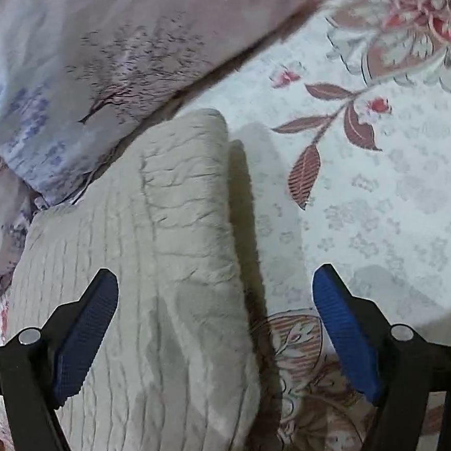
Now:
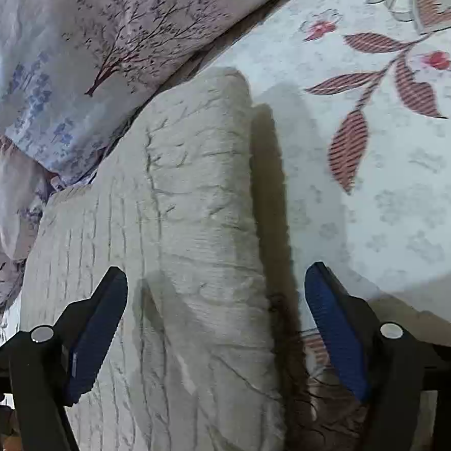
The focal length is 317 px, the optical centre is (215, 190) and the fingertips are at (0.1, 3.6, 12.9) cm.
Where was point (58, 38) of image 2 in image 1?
[61, 69]
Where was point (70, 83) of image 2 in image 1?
[66, 110]
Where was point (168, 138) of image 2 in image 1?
[160, 163]
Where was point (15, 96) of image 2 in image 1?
[13, 117]
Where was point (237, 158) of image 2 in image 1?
[218, 179]
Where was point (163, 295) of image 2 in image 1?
[155, 285]
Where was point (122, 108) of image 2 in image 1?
[110, 137]
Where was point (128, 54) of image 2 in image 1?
[121, 89]
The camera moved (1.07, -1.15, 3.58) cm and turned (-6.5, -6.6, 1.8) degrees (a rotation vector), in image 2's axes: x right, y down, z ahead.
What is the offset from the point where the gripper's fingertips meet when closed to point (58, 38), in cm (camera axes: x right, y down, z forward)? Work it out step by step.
Match in image 1: (61, 69)
Lens distortion: too large to triangulate
Depth by eye ≈ 19.5 cm
Right of the camera ≈ -11.7 cm
Down from the camera ≈ -11.3 cm
Offset = (right, down, depth) − fingertips = (-11.7, -11.3, 19.5) − (0.1, 3.6, 12.9) = (-11.8, -14.9, 6.6) cm
Would closing now pinch that exact spot? no
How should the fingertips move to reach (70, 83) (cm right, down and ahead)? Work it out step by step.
Match in image 1: (66, 110)
Lens distortion: significant, but it mostly cancels in the depth
Without the rotation = (66, 110) rotated by (6.5, 6.6, -1.8) degrees = (101, 79)
Disparity in x = 101 − 70 = 31 px
Pixels from centre = 101 − 215 = -114 px
Depth = (focal length × move right − pixels from centre × move ahead) ÷ disparity = (317 × 1.07 − (-114) × 3.58) ÷ 31 = (339.19 − (-408.12)) ÷ 31 = 747.31 ÷ 31 = 24.1 cm
Right of the camera ≈ -12.5 cm
Down from the camera ≈ -9.2 cm
Offset = (right, down, depth) − fingertips = (-12.5, -9.2, 24.1) − (0.1, 3.6, 12.9) = (-12.6, -12.8, 11.2) cm
Would closing now pinch that exact spot? no
